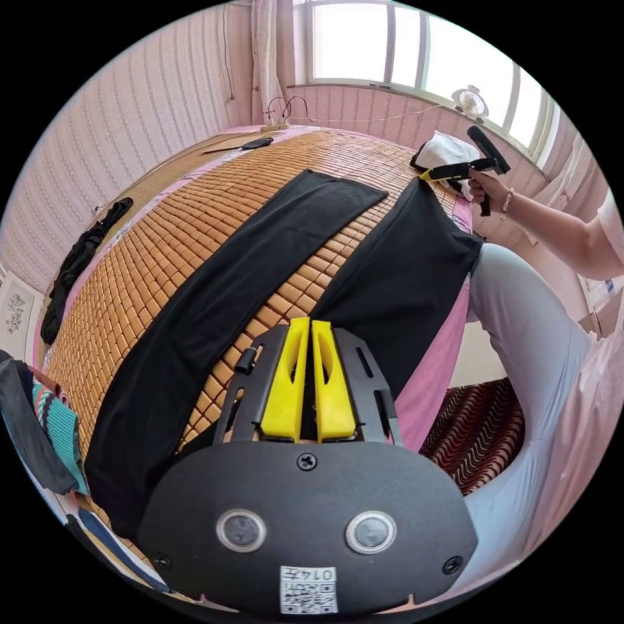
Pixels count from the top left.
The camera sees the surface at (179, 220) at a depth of 41.2 cm.
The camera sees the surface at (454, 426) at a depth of 38.5 cm.
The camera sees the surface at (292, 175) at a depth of 48.7 cm.
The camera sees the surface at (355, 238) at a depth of 34.9 cm.
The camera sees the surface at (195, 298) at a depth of 29.2 cm.
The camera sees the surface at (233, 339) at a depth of 25.8 cm.
